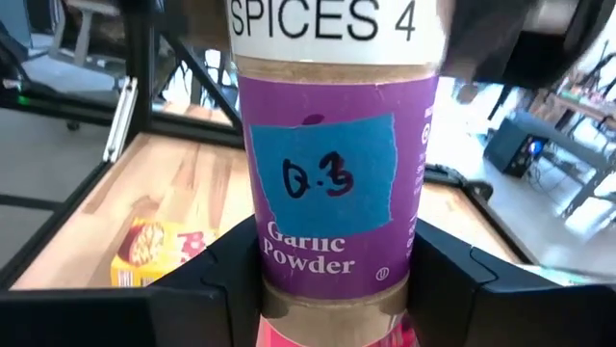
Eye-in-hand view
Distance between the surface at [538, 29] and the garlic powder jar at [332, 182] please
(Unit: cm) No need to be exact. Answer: 12cm
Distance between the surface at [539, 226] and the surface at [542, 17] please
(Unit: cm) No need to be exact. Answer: 299cm
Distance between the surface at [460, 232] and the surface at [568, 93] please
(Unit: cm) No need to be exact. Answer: 344cm
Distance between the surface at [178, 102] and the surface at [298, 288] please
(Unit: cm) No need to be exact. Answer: 77cm
